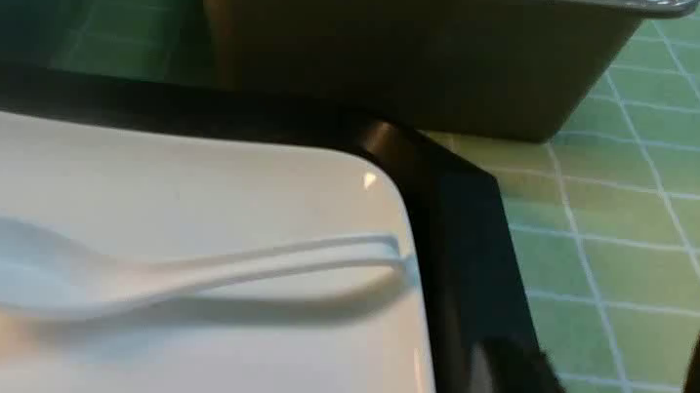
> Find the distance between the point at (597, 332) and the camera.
I'd estimate 0.322 metres.
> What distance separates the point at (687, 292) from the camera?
Looks like 0.343 metres.
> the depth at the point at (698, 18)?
Approximately 0.534 metres.
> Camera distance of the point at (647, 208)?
0.382 metres or so.
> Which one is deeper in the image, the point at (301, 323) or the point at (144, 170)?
It's the point at (144, 170).
